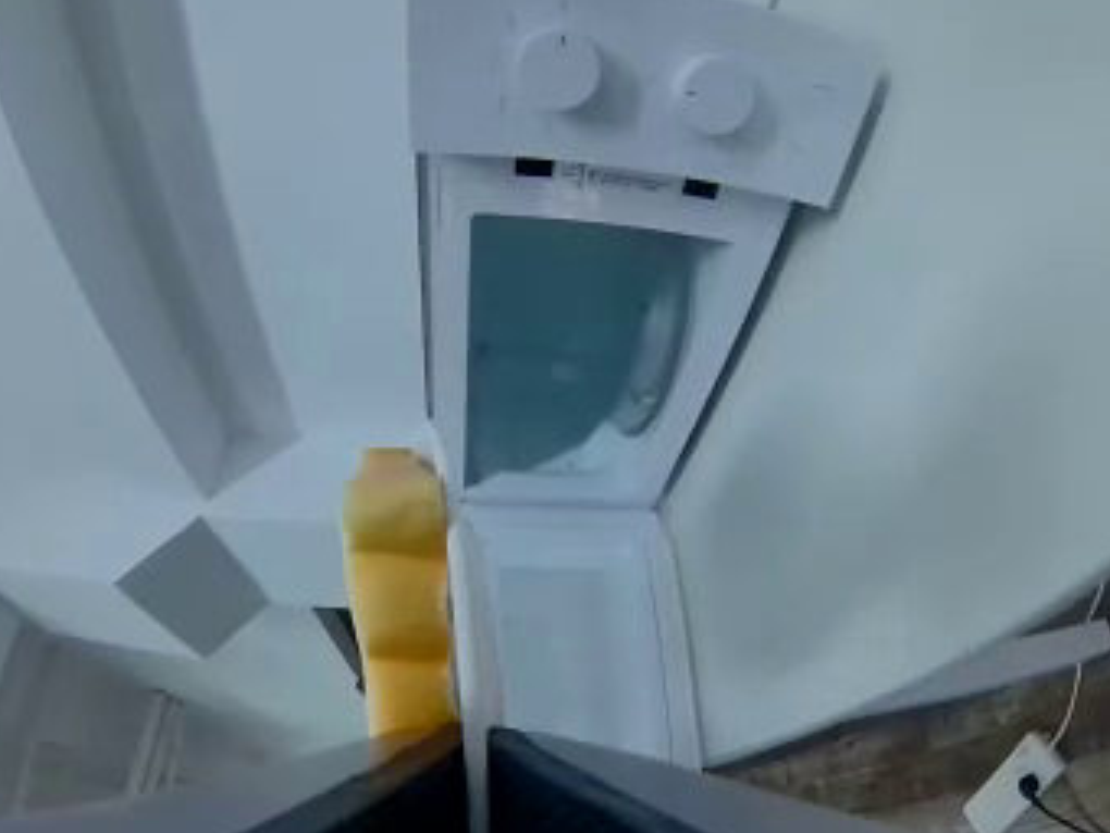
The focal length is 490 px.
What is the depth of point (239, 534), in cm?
87.9
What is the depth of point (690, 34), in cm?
17.7
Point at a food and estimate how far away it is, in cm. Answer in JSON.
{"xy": [399, 589], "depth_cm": 10.1}
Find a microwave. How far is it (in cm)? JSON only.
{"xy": [586, 351], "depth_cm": 63.7}
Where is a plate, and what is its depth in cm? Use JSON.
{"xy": [471, 674], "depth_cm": 9.9}
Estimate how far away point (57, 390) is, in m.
0.613
